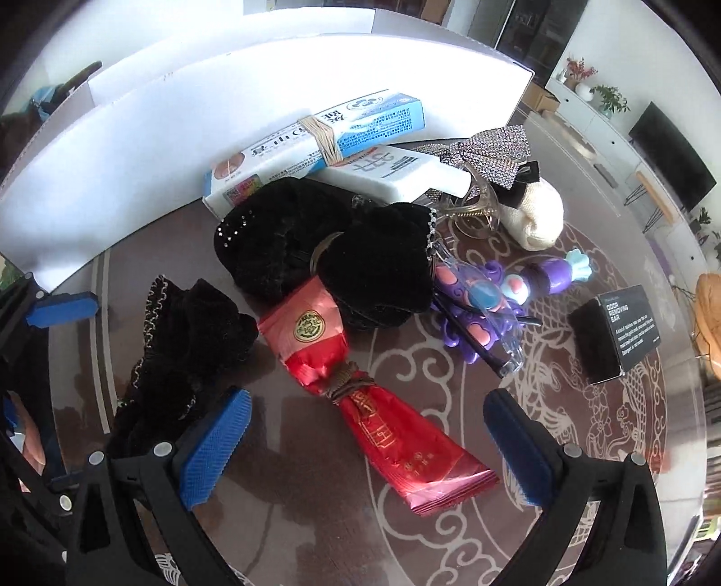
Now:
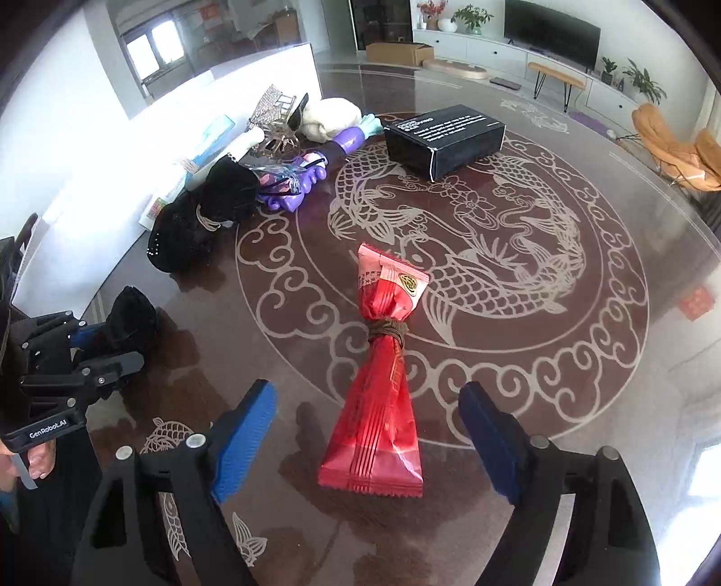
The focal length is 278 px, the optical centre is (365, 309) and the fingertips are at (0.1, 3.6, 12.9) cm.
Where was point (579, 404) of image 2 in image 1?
out of view
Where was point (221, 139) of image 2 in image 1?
[391, 130]
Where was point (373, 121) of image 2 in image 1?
[584, 267]
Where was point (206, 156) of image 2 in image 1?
[360, 147]
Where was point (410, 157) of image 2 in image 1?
[594, 348]
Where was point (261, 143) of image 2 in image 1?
[458, 199]
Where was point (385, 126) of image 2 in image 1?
[596, 296]
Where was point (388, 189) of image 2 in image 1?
[557, 373]
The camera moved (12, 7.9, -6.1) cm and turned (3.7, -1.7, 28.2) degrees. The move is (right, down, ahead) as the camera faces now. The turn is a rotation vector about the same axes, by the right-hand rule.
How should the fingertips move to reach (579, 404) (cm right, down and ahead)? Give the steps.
Same point in image 1: out of view, so can't triangulate
Depth by eye ≈ 11.4 cm
Right of the camera ≈ 12.0 cm
Down from the camera ≈ 5.3 cm
Offset = (right, down, depth) - fingertips = (12.0, 5.3, 11.4) - (0.1, 3.6, 12.9) = (11.9, 1.7, -1.5) cm
Is that point where the fingertips would close? no
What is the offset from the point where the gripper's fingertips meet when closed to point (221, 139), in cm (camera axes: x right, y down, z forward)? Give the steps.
Same point in image 1: (391, 130)
Lens distortion: too large to triangulate
Depth by eye ≈ 21.4 cm
Right of the camera ≈ -14.6 cm
Down from the camera ≈ -17.3 cm
Offset = (right, down, depth) - fingertips = (-14.6, -17.3, 21.4) - (0.1, 3.6, 12.9) = (-14.7, -20.9, 8.5) cm
Is that point where the fingertips would close? no
